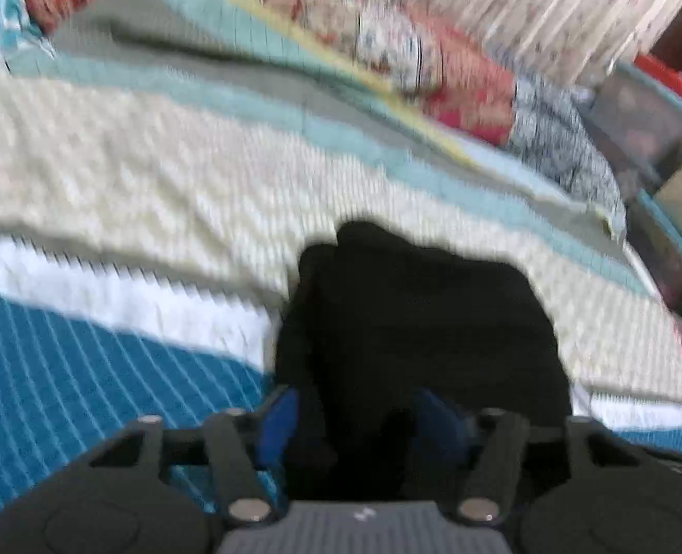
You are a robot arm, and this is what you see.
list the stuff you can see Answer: Black cloth item, striped bed covers, patterned fabrics, a curtain-like cloth, plastic bins and the gripper.
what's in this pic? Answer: A folded black cloth item lies on a bed-like surface with striped, patterned covers, with a gripper in front of it.
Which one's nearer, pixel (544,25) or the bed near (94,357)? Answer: the bed near (94,357)
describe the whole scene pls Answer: A dark gripper with two blue-tipped fingers is at the bottom of the frame, in front of a black piece of fabric. The fabric lies on a surface covered in blue, white, cream, grey and teal bands. Patterned red and grey fabrics are bunched up at the back, with some plastic bins off to the right, and the image is a bit blurry.
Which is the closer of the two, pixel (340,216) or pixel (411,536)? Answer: pixel (411,536)
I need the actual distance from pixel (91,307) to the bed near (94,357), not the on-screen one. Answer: ~0.034 m
